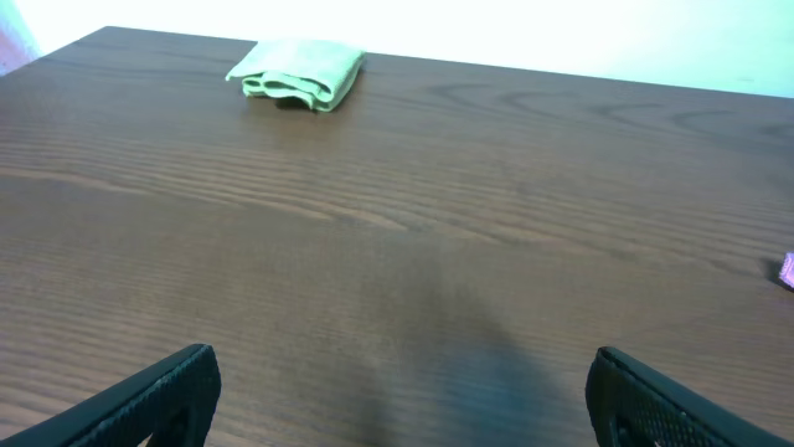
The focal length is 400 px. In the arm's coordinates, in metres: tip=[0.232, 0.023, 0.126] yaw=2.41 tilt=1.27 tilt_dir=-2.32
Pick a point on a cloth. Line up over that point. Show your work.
Cloth: at (304, 70)
Spot straight below the gripper: below the picture
Gap right in the picture ≈ -0.100 m
Gap up in the picture ≈ 0.387 m
Picture right, in the arm's axes = (cos(yaw), sin(yaw)) = (cos(2.41), sin(2.41)) = (-0.744, 0.668)
Picture up, in the arm's axes = (-sin(yaw), cos(yaw)) = (-0.668, -0.744)
Move = gap right × picture right + gap up × picture up = -0.100 × (-0.744, 0.668) + 0.387 × (-0.668, -0.744) = (-0.184, -0.355) m
New position = tip + move = (0.232, 0.023) + (-0.184, -0.355) = (0.048, -0.332) m
Length of the move = √((-0.184)² + (-0.355)²) = 0.400 m
Lined up before the move (within 0.02 m)? 0.400 ≥ 0.02, so no
